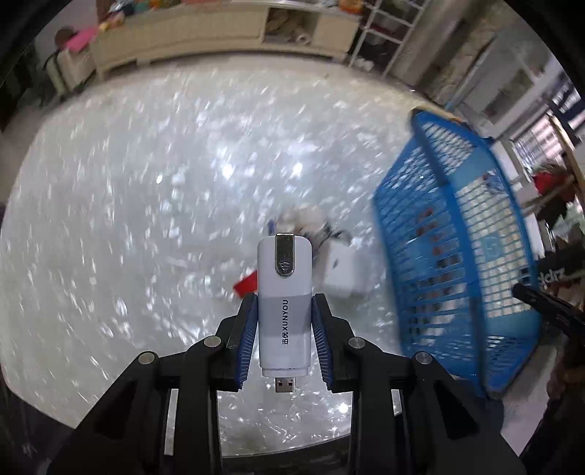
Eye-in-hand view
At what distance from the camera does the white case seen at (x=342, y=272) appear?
approx. 223 millimetres
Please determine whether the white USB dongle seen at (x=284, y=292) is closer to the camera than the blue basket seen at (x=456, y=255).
yes
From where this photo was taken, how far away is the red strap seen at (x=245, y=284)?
approx. 217 millimetres
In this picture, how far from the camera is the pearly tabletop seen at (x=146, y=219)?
approx. 231 millimetres
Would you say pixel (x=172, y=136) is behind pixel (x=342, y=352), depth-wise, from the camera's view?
yes
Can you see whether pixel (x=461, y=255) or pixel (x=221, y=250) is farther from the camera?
pixel (x=221, y=250)
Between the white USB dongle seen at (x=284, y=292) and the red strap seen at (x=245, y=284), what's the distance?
approx. 112 millimetres
